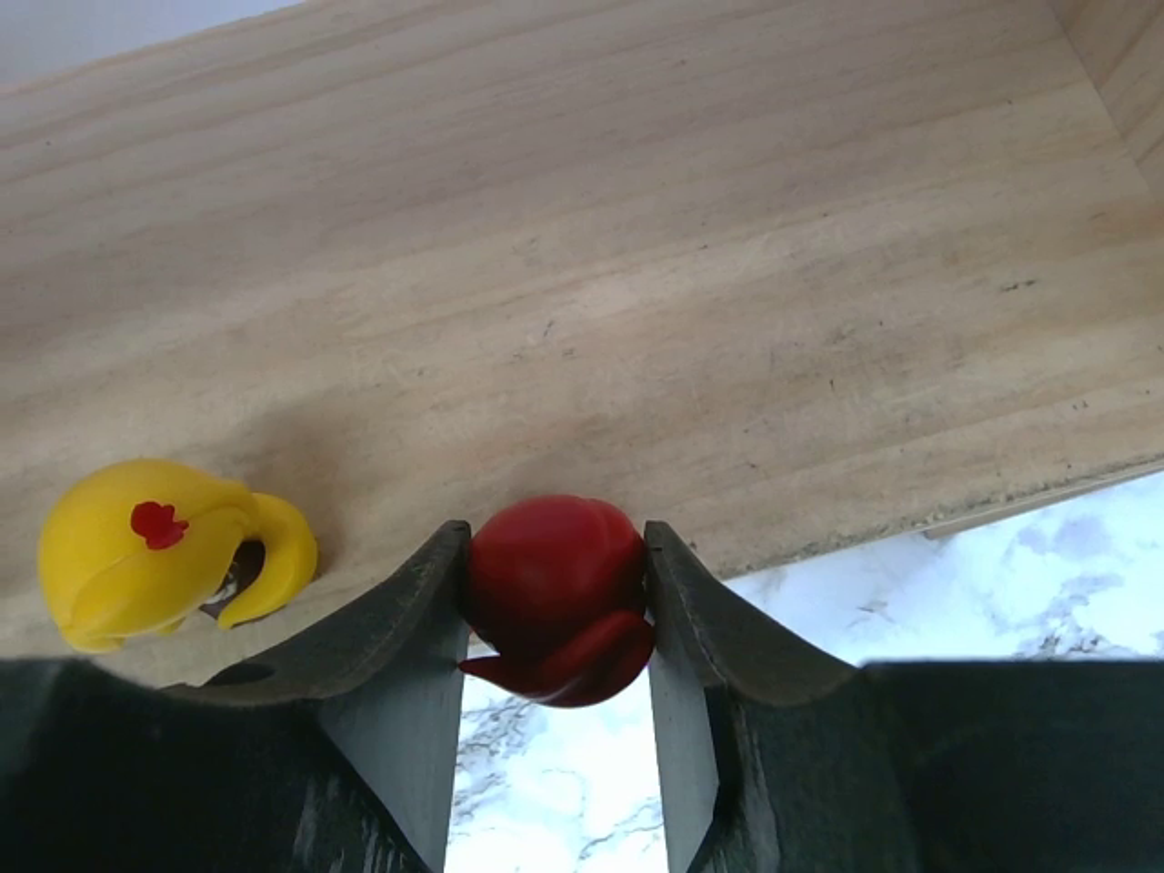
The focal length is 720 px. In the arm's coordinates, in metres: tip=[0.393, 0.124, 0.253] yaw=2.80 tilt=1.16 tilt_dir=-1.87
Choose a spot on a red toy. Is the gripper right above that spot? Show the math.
Red toy: pixel (555, 595)
Spot straight below the gripper: (557, 534)
Gap right in the picture ≈ 0.003 m
Gap up in the picture ≈ -0.015 m
Picture right, in the arm's axes = (cos(yaw), sin(yaw)) = (cos(2.80), sin(2.80)) = (-0.942, 0.335)
Picture up, in the arm's axes = (-sin(yaw), cos(yaw)) = (-0.335, -0.942)
Move = gap right × picture right + gap up × picture up = 0.003 × (-0.942, 0.335) + (-0.015) × (-0.335, -0.942) = (0.002, 0.015) m
Goal = tip + move = (0.393, 0.124) + (0.002, 0.015) = (0.395, 0.139) m
Distance to move = √(0.002² + 0.015²) = 0.015 m
Lined up (within 0.02 m)? 0.015 < 0.02, so yes
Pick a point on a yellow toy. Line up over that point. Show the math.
Yellow toy: pixel (139, 544)
Spot straight below the gripper: (557, 534)
Gap right in the picture ≈ -0.068 m
Gap up in the picture ≈ -0.005 m
Picture right, in the arm's axes = (cos(yaw), sin(yaw)) = (cos(2.80), sin(2.80)) = (-0.942, 0.335)
Picture up, in the arm's axes = (-sin(yaw), cos(yaw)) = (-0.335, -0.942)
Move = gap right × picture right + gap up × picture up = -0.068 × (-0.942, 0.335) + (-0.005) × (-0.335, -0.942) = (0.066, -0.018) m
Goal = tip + move = (0.393, 0.124) + (0.066, -0.018) = (0.459, 0.106) m
Distance to move = √(0.066² + (-0.018)²) = 0.068 m
Already lined up (within 0.02 m)? 0.068 ≥ 0.02, so no
